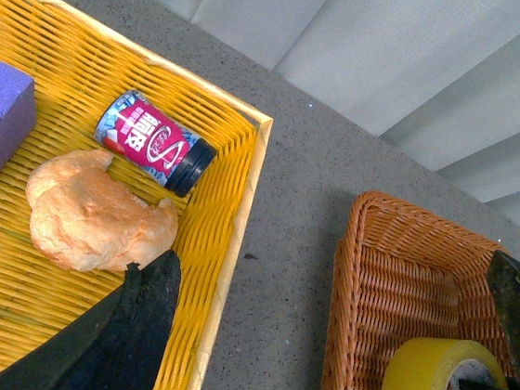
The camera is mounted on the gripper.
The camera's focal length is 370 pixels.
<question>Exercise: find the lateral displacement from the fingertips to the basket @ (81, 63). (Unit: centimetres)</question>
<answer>left 17.3</answer>
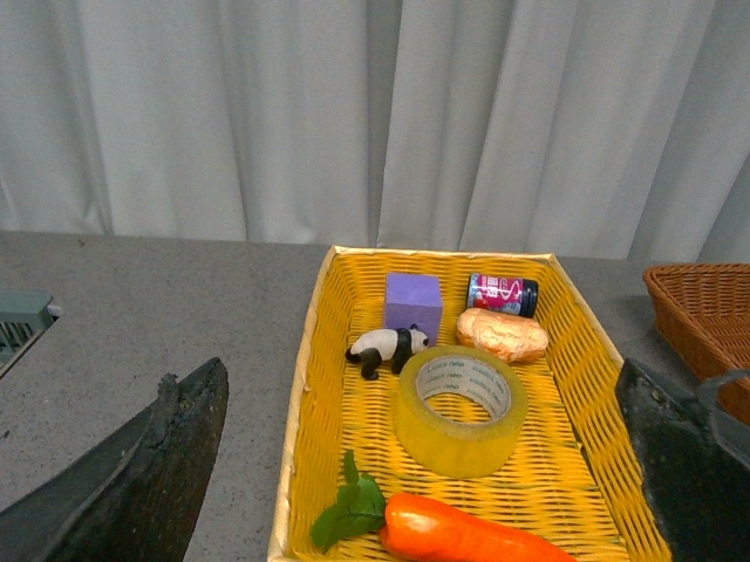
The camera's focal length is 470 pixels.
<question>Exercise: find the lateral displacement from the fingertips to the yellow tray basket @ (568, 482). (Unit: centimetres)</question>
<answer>right 15.4</answer>
